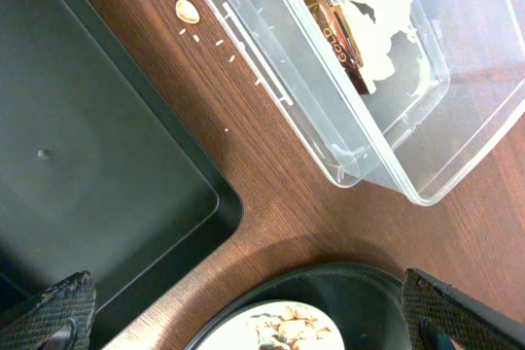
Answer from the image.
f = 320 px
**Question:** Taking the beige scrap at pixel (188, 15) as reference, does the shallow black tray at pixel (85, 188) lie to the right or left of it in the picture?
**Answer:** left

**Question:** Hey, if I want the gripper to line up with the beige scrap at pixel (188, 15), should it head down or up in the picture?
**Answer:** up

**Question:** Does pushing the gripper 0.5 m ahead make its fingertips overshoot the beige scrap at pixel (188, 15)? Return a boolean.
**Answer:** true

